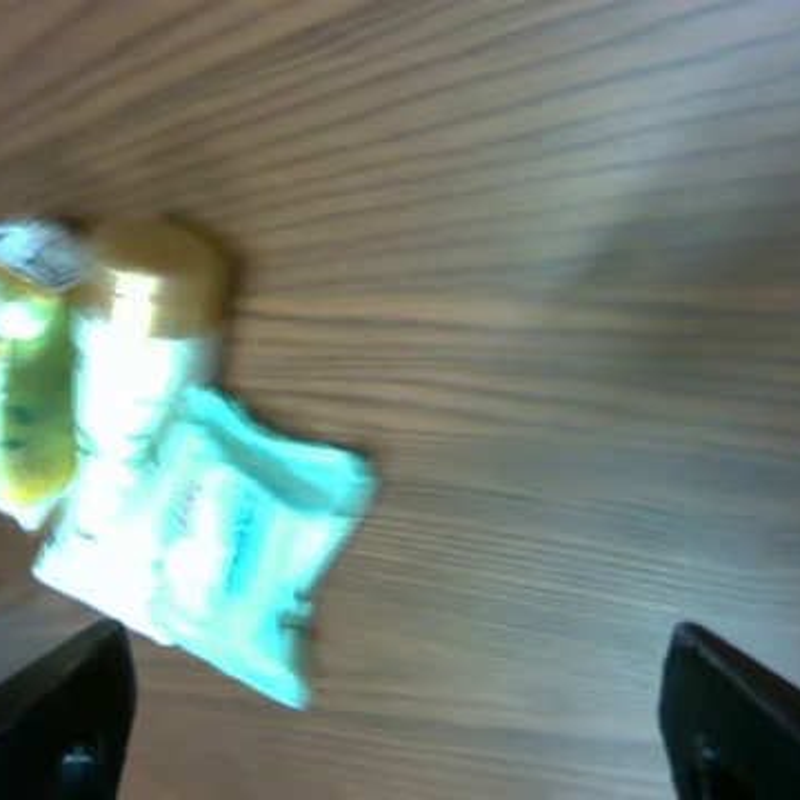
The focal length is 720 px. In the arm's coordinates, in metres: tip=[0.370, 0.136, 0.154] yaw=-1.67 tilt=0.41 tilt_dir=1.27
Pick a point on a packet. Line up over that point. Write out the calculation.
Packet: pixel (16, 258)
Spot straight below the gripper: (593, 350)
Error right in the picture ≈ -0.209 m
Error up in the picture ≈ 0.021 m
Picture right, in the arm's axes = (cos(yaw), sin(yaw)) = (cos(-1.67), sin(-1.67)) = (-0.099, -0.995)
Picture up, in the arm's axes = (-sin(yaw), cos(yaw)) = (0.995, -0.099)
Move = error right · picture right + error up · picture up = -0.209 · (-0.099, -0.995) + 0.021 · (0.995, -0.099) = (0.042, 0.206) m
New position = tip + move = (0.370, 0.136) + (0.042, 0.206) = (0.412, 0.342) m
Length of the move = √(0.042² + 0.206²) = 0.210 m
Lined up to begin with (within 0.02 m)? 0.210 ≥ 0.02, so no
